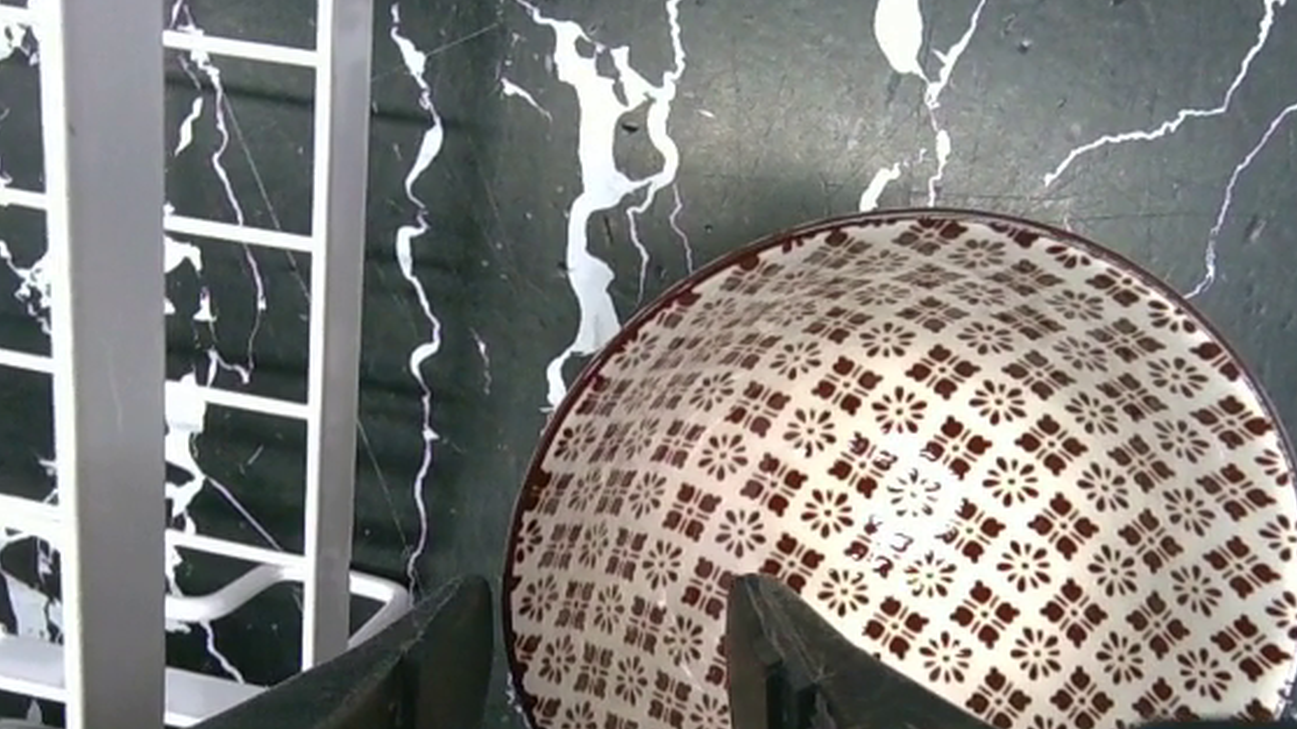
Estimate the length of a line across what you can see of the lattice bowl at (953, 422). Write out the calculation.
Actual span: about 11.1 cm
Opposite edges: (512, 672), (1258, 388)
Apparent span = sqrt((1258 - 512)^2 + (672 - 388)^2) = 798 px
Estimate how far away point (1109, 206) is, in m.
0.170
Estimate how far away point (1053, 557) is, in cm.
16.7
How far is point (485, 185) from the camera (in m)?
0.182
